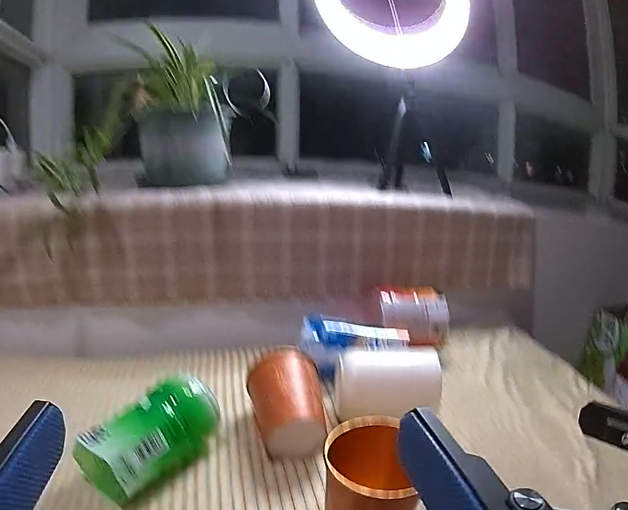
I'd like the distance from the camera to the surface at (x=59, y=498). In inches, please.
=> Approximately 9.3in.
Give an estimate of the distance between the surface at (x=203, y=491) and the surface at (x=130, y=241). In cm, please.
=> My estimate is 30.5cm.
